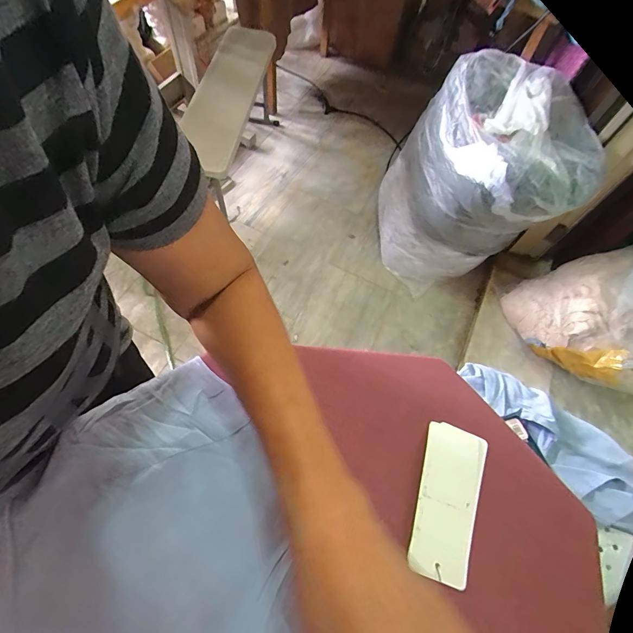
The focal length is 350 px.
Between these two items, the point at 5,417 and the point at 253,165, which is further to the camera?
the point at 253,165

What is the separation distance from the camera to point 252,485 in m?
0.29

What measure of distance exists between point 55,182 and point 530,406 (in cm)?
65.4

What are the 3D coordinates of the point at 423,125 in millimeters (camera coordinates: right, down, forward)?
(353, -630, 1164)

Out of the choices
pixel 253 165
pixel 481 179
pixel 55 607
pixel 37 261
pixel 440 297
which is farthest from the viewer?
pixel 253 165

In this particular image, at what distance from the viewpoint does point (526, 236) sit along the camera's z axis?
137.2 centimetres

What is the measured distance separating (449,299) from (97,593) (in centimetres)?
141.6

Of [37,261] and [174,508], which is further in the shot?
[174,508]

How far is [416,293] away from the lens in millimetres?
1448

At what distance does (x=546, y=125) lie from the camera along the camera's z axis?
3.529ft

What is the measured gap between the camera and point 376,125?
193.6cm

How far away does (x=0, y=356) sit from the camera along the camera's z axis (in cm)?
14.8

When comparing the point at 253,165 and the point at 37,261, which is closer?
the point at 37,261

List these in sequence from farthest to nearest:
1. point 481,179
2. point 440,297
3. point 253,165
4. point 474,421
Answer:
point 253,165 → point 440,297 → point 481,179 → point 474,421

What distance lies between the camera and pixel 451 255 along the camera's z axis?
130.6 cm

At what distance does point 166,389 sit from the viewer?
332 millimetres

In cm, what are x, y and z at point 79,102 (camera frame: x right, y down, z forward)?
(-9.3, -8.4, 13.9)

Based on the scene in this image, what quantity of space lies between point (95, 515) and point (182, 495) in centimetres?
6.5

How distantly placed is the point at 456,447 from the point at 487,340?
1127mm

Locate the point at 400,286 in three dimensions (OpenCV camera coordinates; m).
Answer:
(0.332, -0.116, 1.393)

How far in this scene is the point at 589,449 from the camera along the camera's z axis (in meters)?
0.55

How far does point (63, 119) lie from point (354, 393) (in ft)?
0.94

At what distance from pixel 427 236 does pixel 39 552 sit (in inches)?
49.84
